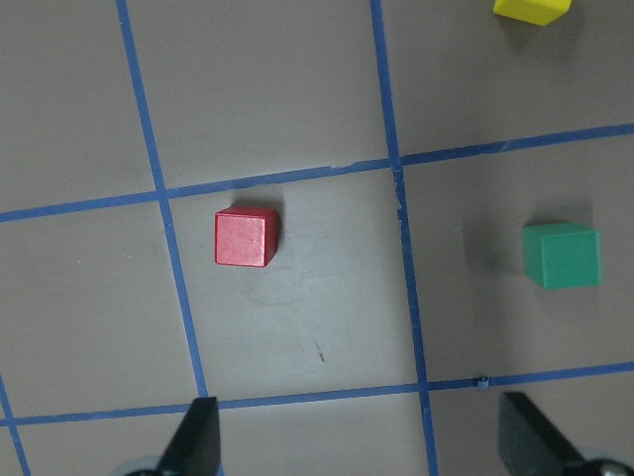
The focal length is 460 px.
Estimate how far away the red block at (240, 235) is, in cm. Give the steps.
Real size ~ 6.1 cm
Edges: (215, 234), (277, 238)
Size in the image = sqrt((277 - 215)**2 + (238 - 234)**2) = 62 px
Depth = focal length * real size / size in the image = 460 * 6.1 / 62 = 45.3 cm
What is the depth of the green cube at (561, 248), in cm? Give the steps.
Real size ~ 5.9 cm
Edges: (560, 223), (563, 287)
Size in the image = sqrt((563 - 560)**2 + (287 - 223)**2) = 64 px
Depth = focal length * real size / size in the image = 460 * 5.9 / 64 = 42.4 cm
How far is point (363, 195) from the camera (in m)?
0.454
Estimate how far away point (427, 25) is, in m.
0.419
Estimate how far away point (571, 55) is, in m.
0.414
